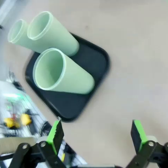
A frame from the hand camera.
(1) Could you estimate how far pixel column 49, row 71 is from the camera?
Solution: 30.9 centimeters
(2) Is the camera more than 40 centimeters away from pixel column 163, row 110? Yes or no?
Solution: no
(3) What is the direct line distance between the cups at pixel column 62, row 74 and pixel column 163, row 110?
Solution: 25.9 centimeters
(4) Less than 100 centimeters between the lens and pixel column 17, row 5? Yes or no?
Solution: no
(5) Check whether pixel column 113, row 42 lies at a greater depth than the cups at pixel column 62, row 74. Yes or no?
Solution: yes
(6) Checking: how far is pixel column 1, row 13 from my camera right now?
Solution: 278.5 centimeters
